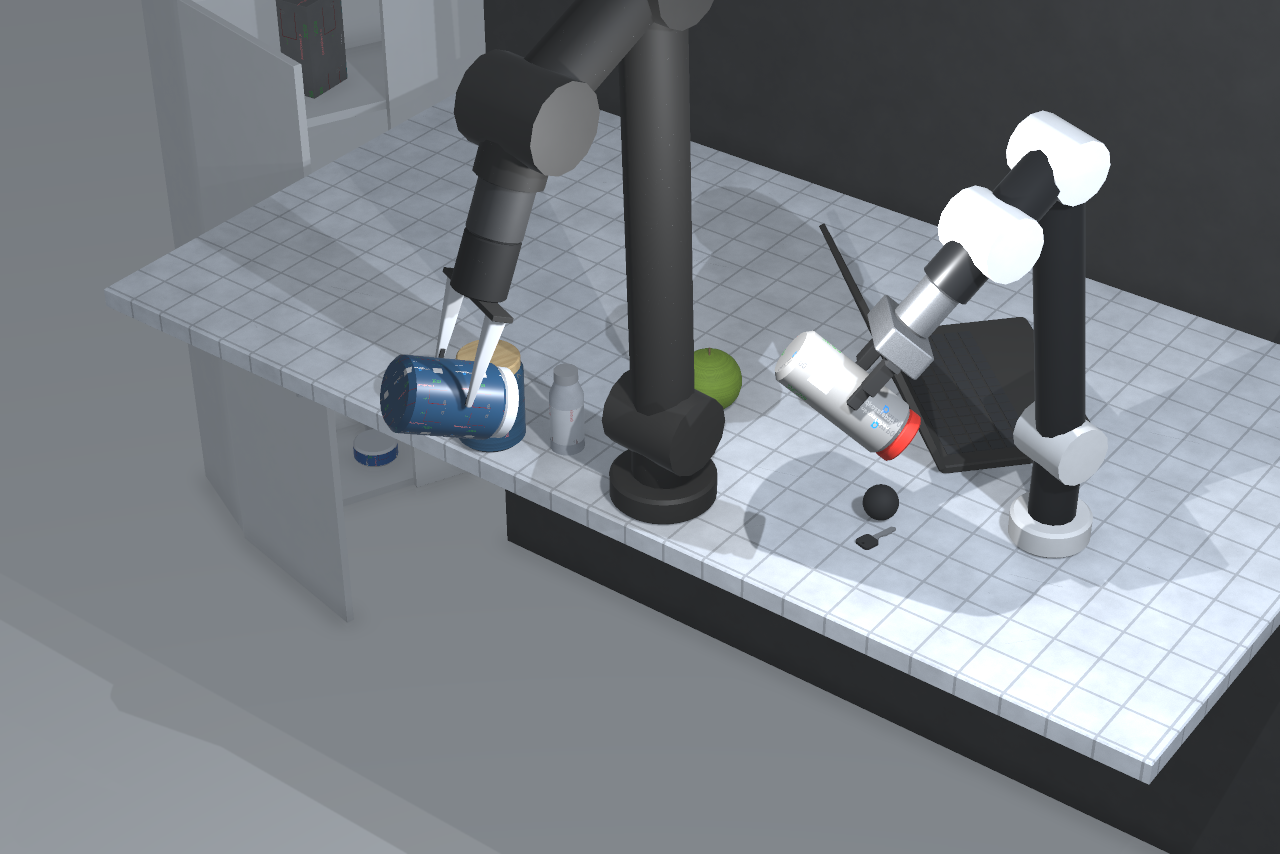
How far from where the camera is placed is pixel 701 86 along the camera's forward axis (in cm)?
345.2

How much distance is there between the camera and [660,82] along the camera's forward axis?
2414 mm

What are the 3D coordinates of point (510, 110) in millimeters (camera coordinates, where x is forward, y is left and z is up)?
(2249, 126, 307)

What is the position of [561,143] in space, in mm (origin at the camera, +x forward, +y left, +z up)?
(2274, 77, 278)

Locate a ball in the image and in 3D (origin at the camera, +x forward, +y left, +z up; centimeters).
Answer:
(880, 502), at (270.7, -28.1, -8.8)

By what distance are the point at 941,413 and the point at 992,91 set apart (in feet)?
1.67

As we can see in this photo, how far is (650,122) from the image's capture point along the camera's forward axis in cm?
244.2

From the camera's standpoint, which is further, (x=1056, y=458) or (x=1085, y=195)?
(x=1056, y=458)

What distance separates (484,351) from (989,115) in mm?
1096

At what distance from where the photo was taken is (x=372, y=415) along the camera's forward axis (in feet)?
9.62

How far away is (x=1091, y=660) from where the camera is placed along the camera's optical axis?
99.50 inches

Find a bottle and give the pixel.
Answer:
[566, 411]

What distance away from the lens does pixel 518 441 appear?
285.5cm

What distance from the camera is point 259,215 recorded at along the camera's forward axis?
3.33 meters

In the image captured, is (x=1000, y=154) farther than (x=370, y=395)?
Yes

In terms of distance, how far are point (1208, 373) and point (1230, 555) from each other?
384 mm

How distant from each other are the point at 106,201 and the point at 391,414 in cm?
312.5

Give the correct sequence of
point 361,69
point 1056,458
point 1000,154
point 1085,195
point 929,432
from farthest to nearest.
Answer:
point 361,69 → point 1000,154 → point 929,432 → point 1056,458 → point 1085,195

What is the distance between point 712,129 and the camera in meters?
3.48
